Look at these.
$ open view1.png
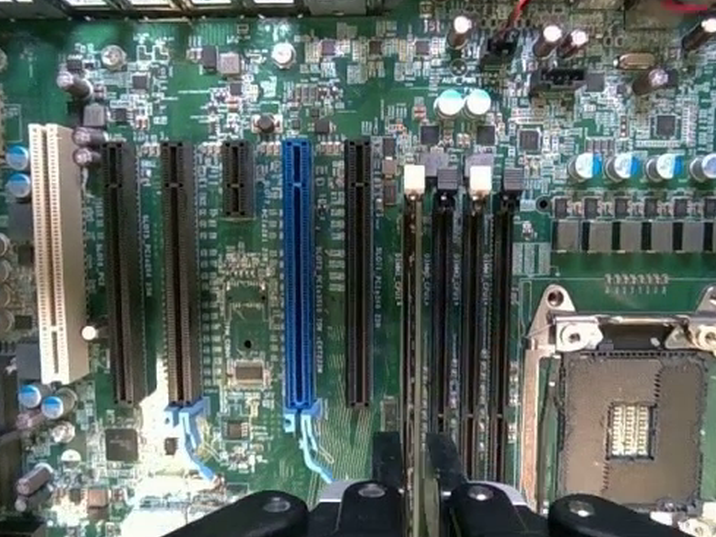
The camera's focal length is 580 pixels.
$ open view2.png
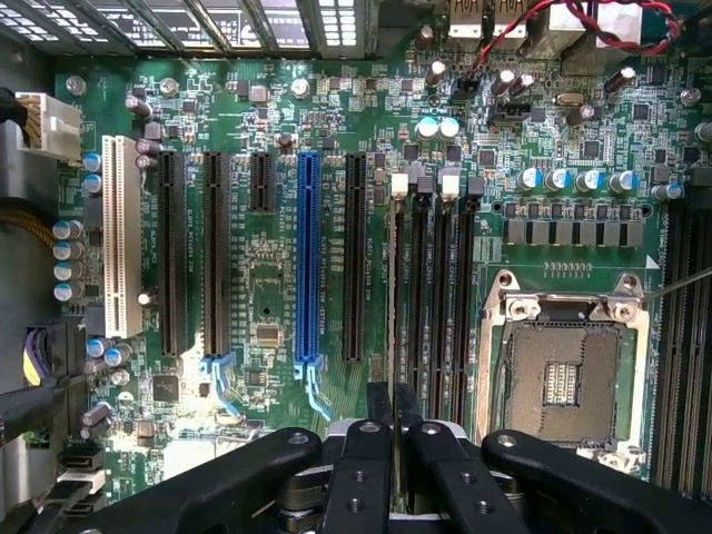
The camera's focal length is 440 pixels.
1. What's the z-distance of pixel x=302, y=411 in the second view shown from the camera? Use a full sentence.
Looking through the camera, pixel x=302, y=411 in the second view shown is about 201 millimeters away.
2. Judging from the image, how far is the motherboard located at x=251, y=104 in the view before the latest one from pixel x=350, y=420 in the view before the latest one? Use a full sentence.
The distance separating the motherboard located at x=251, y=104 in the view before the latest one and pixel x=350, y=420 in the view before the latest one is roughly 114 millimeters.
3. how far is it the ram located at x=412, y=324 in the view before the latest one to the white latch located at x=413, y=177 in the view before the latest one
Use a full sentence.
From the ram located at x=412, y=324 in the view before the latest one to the white latch located at x=413, y=177 in the view before the latest one it is 51 millimeters.
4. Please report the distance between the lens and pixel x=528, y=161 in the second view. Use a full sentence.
Pixel x=528, y=161 in the second view appears at a camera distance of 192 millimeters.
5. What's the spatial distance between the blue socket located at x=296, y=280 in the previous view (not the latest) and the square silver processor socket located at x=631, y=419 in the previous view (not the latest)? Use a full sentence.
distance from the blue socket located at x=296, y=280 in the previous view (not the latest) to the square silver processor socket located at x=631, y=419 in the previous view (not the latest) is roughly 126 millimeters
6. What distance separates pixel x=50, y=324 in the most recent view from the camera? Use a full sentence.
The depth of pixel x=50, y=324 in the most recent view is 181 millimeters.
